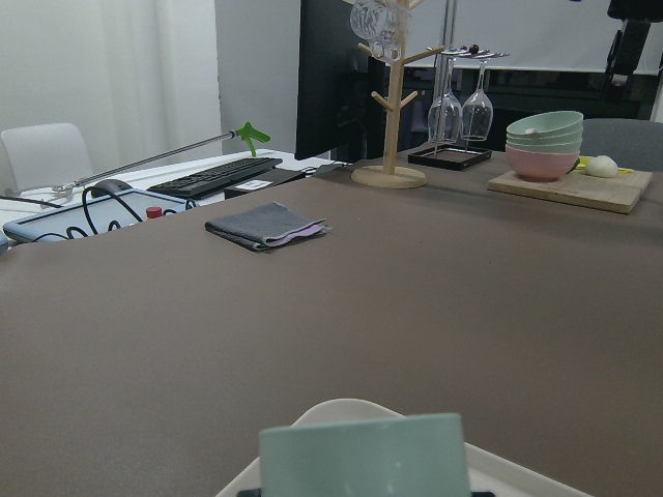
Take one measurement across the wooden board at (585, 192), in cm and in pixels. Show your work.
Real size ≈ 24.4 cm
Edge pixels: (502, 192), (642, 192)
Apparent size = 642 − 502 = 140 px
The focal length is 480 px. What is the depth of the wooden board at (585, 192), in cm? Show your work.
Depth = focal length × real size ÷ apparent size = 480 × 24.4 ÷ 140 = 83.7 cm
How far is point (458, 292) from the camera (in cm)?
50.3
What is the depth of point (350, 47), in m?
1.096
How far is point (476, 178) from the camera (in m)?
1.003
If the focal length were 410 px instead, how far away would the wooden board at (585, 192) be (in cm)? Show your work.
Depth = focal length × real size ÷ apparent size = 410 × 24.4 ÷ 140 = 71.5 cm
